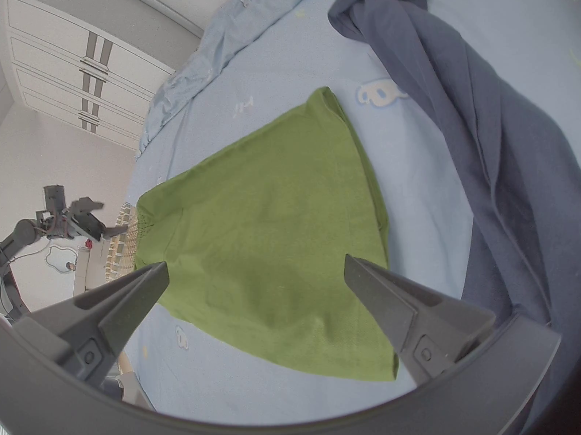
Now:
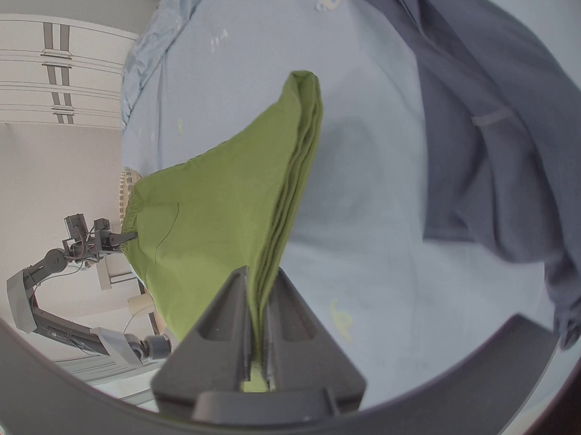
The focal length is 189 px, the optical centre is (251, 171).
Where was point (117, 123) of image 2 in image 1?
[136, 147]
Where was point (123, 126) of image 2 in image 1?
[138, 154]
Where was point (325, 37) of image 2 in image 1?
[365, 147]
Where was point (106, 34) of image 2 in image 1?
[145, 61]
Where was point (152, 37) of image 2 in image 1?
[183, 80]
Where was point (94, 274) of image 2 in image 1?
[71, 282]
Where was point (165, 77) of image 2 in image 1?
[185, 125]
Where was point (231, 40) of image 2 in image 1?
[255, 112]
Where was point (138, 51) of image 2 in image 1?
[168, 89]
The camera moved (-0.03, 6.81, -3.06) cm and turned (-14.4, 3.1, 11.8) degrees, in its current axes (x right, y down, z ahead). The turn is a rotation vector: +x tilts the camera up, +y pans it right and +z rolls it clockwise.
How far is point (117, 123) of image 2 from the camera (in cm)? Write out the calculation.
Match in image 1: (136, 147)
Lens distortion: too large to triangulate
Depth by eye: about 198.0 cm
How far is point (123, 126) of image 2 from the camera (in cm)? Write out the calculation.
Match in image 1: (138, 154)
Lens distortion: too large to triangulate
Depth by eye: about 108.8 cm
